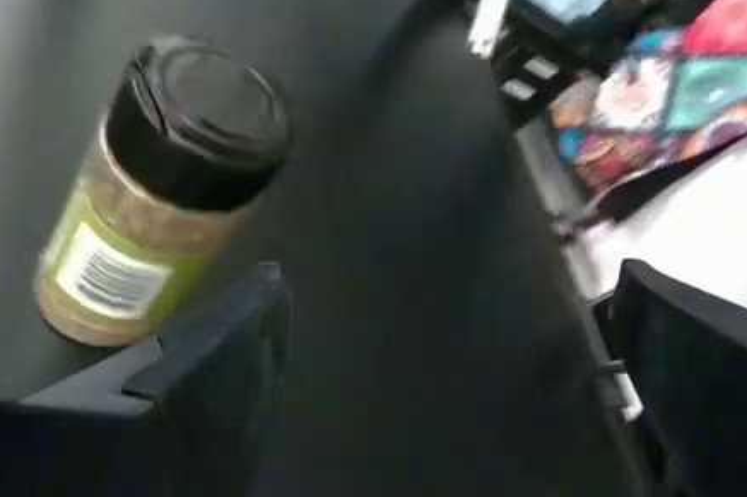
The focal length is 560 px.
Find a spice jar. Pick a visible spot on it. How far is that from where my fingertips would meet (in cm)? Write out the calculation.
Where the fingertips would meet: at (451, 291), depth ≈ 11.0 cm
Spice jar: at (187, 149), depth ≈ 12.7 cm
Ahead = object depth - fingertip depth = 12.7 - 11.0 = 1.7 cm
Right of the fingertips ≈ -5.9 cm
Down from the fingertips ≈ -3.0 cm
Total distance = √(ahead² + right² + down²) = √(1.7² + (-5.9)² + (-3.0)²) = 6.8 cm
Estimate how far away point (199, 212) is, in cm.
14.2
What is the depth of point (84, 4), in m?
0.273
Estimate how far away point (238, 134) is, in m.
0.133
